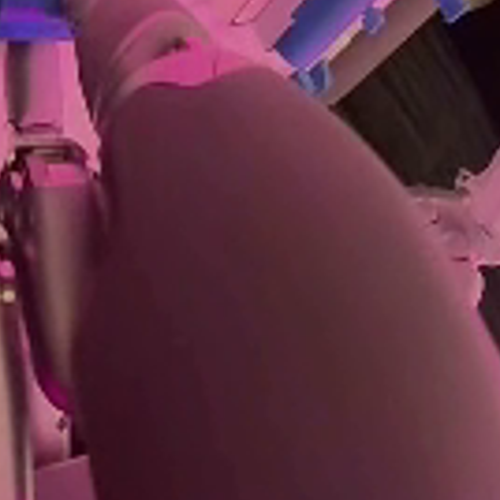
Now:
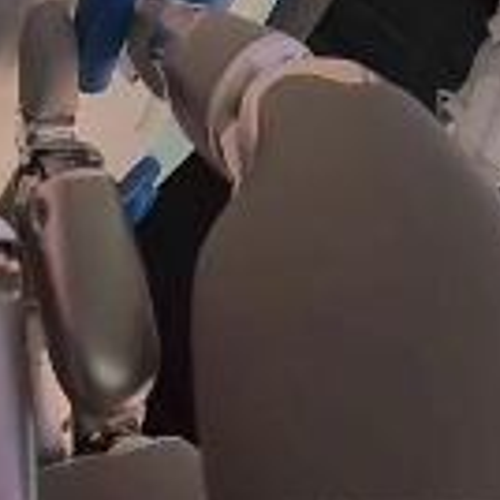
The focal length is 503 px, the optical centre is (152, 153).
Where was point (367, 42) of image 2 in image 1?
[383, 129]
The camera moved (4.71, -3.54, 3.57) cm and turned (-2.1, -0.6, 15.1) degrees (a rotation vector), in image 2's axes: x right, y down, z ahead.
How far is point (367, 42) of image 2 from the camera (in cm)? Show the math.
Match in image 1: (383, 129)
Lens distortion: too large to triangulate
Estimated depth ≈ 151.1 cm
